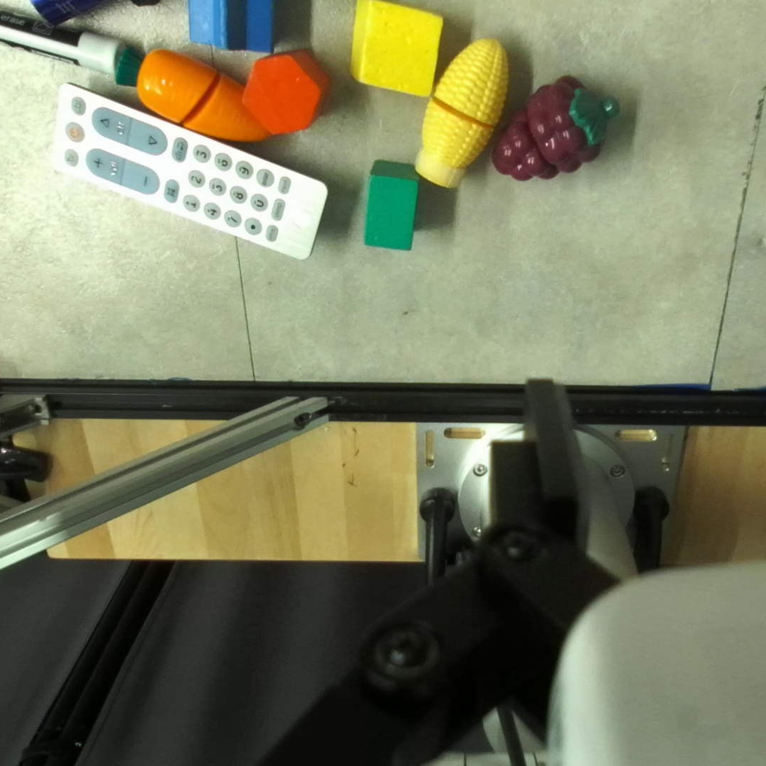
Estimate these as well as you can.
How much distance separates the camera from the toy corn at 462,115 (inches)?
15.4
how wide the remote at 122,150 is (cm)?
4.6
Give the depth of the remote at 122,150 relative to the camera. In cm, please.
41.7
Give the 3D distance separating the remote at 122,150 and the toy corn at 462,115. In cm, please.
18.9
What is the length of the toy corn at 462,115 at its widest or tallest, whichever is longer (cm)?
7.8
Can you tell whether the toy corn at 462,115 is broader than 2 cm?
Yes
